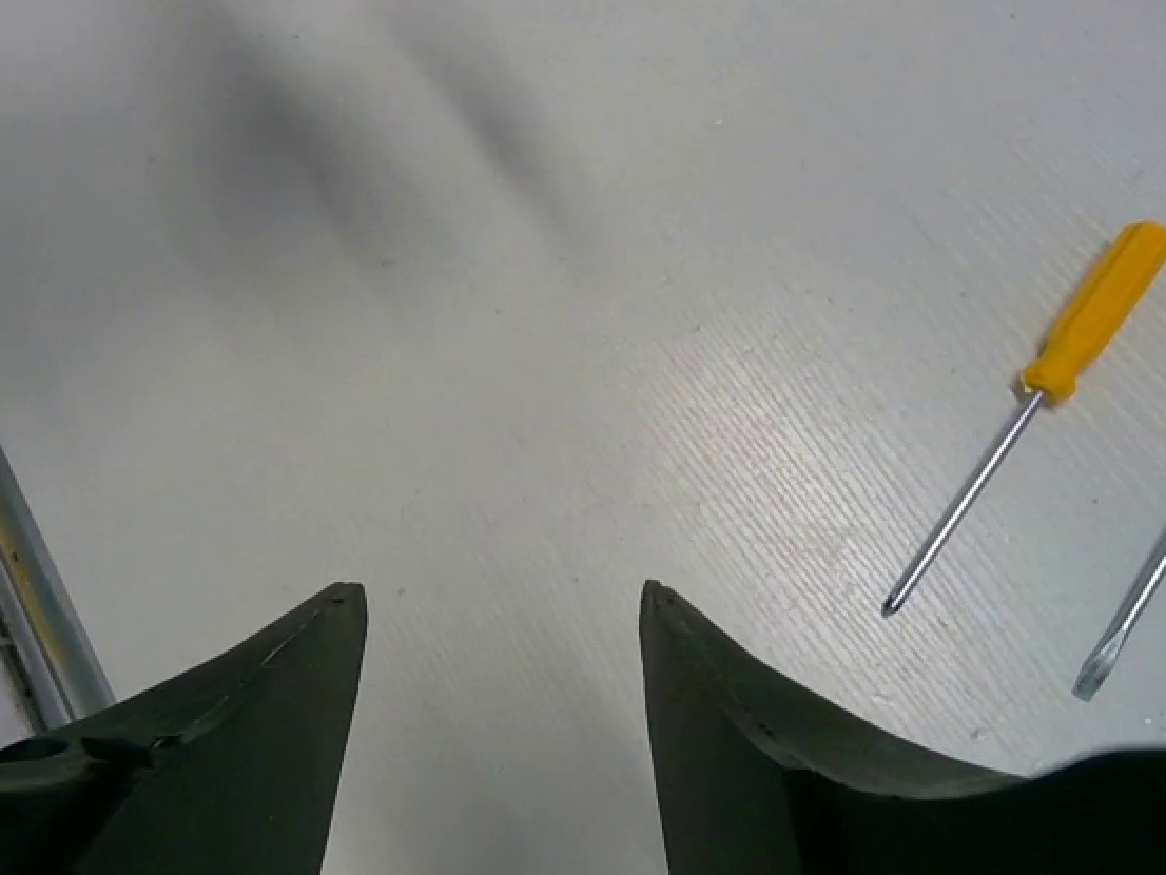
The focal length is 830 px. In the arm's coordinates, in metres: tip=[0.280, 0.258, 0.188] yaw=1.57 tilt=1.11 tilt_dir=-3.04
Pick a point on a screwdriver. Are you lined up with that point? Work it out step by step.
Screwdriver: at (1105, 300)
Where the gripper would land if lowered vertically: (610, 654)
Gap right in the picture ≈ 0.176 m
Gap up in the picture ≈ 0.119 m
Picture right, in the arm's axes = (cos(yaw), sin(yaw)) = (cos(1.57), sin(1.57)) = (0.001, 1.000)
Picture up, in the arm's axes = (-sin(yaw), cos(yaw)) = (-1.000, 0.001)
Move = gap right * picture right + gap up * picture up = 0.176 * (0.001, 1.000) + 0.119 * (-1.000, 0.001) = (-0.119, 0.176) m
Target = tip + move = (0.280, 0.258) + (-0.119, 0.176) = (0.161, 0.434) m
Distance to move = sqrt((-0.119)^2 + 0.176^2) = 0.212 m
Lined up (within 0.02 m)? 0.212 >= 0.02, so no
